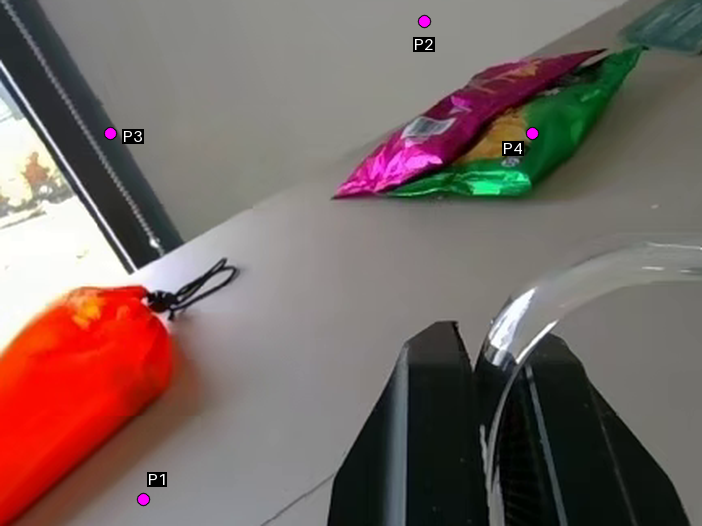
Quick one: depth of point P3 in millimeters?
738 mm
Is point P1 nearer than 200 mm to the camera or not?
no
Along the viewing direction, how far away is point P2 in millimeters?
826 mm
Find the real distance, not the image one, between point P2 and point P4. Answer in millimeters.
448 mm
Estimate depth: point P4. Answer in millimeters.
437 mm
